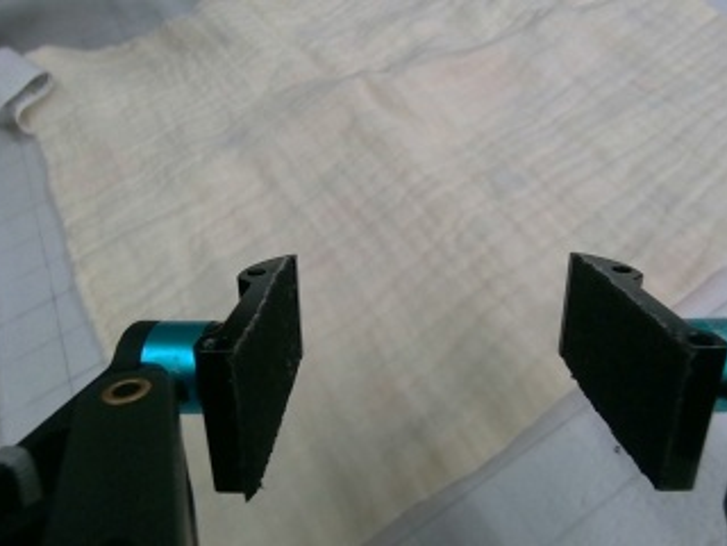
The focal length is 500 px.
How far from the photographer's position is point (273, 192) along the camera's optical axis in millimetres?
198

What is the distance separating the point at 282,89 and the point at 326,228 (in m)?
0.10

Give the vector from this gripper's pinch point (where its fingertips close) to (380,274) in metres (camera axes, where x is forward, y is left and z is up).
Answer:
(0.054, 0.007, 0.006)

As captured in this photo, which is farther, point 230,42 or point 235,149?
point 230,42

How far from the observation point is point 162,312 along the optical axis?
0.17 m

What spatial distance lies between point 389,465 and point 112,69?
26.7 cm

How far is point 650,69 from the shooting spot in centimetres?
20.4

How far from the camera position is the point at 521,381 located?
0.448 feet

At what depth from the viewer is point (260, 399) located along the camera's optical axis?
7.5cm

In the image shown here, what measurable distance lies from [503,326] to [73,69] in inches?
11.18

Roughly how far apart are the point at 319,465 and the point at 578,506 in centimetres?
6.6

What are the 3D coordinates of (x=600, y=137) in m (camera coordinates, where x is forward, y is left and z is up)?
(0.186, -0.091, 0.052)

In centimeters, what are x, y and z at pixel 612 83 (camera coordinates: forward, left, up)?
(20.2, -10.4, 8.0)

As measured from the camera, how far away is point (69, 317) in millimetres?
179

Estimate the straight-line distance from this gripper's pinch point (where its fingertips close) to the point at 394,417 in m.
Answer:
0.04

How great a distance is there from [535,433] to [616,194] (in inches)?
3.60

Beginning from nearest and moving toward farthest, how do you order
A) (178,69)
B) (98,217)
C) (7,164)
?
(98,217) → (7,164) → (178,69)

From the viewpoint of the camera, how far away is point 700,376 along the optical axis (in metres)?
0.06

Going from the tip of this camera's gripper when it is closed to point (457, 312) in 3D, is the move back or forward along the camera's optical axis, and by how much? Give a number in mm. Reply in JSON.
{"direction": "forward", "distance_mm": 40}

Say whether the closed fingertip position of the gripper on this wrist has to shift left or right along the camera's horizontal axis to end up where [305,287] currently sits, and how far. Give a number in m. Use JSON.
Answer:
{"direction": "left", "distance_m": 0.032}

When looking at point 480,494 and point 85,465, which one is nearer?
point 85,465

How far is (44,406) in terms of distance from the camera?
15.9 cm

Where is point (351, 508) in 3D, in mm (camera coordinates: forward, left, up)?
(126, 3, -60)

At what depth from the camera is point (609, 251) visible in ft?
0.51

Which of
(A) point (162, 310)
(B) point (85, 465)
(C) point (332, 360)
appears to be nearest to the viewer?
(B) point (85, 465)

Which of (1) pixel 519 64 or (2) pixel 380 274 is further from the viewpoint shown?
(1) pixel 519 64

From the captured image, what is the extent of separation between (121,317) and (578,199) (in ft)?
0.54
